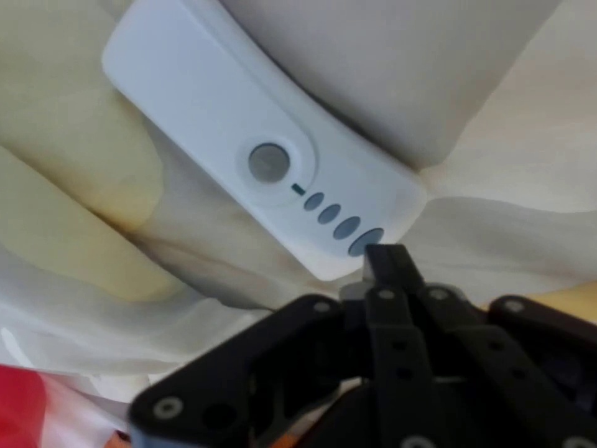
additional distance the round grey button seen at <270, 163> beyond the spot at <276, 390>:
6.2 centimeters
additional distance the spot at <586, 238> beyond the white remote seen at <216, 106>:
2.5 centimeters
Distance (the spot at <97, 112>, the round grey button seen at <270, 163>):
6.9 centimeters
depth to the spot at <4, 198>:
16.5 centimeters
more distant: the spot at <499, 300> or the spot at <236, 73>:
The spot at <236, 73>
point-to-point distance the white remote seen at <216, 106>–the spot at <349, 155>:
5.0 centimeters
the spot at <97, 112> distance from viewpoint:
17.3 centimeters
